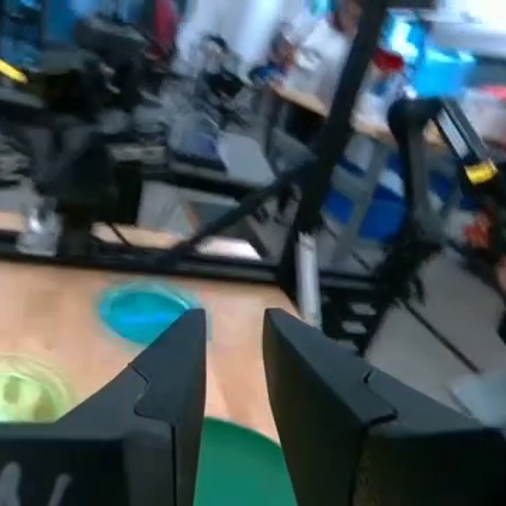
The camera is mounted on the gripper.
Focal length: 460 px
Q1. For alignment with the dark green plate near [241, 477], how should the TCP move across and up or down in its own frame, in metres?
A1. Right 0.034 m, down 0.285 m

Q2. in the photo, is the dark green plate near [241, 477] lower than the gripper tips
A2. Yes

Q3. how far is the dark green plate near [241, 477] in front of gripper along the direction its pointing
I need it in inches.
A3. 9.2 in

